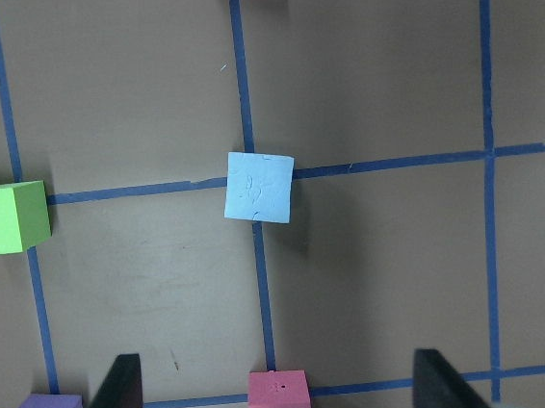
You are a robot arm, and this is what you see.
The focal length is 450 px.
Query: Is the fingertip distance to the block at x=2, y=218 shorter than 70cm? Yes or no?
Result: Yes
